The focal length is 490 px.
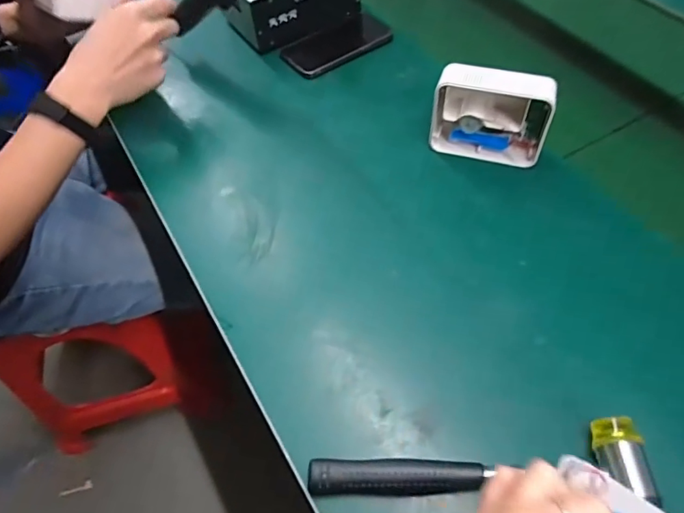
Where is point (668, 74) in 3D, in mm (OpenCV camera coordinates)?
(525, -292, 764)

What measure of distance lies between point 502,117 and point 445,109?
6.4 centimetres

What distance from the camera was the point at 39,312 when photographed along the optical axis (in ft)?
2.369

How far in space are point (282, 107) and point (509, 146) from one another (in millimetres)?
339

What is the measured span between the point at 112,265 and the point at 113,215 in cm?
8.9

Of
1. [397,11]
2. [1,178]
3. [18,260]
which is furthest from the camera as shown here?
[397,11]

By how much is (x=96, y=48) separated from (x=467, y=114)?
42.1 cm

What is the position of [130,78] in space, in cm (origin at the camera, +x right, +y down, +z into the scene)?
(-24.0, -20.3, 56.3)

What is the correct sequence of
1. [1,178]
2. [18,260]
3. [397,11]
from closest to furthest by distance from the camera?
[1,178] → [18,260] → [397,11]

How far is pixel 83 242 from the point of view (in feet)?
2.416

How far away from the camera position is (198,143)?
674 millimetres

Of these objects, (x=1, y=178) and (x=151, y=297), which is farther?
(x=151, y=297)

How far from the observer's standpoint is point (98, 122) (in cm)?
55.8

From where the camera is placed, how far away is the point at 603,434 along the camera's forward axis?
37.7 cm

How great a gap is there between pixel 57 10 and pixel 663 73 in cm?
88.1

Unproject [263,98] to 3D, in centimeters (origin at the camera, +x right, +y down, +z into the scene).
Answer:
(-11.4, -23.3, 71.9)

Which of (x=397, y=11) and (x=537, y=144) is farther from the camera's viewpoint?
(x=397, y=11)

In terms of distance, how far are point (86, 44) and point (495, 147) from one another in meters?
0.481

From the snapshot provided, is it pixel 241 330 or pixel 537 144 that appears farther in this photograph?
pixel 241 330

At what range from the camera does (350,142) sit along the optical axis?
0.733 meters

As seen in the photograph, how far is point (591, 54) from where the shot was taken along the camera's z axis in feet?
3.120

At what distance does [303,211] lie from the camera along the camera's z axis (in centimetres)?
75.0

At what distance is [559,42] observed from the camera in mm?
1000
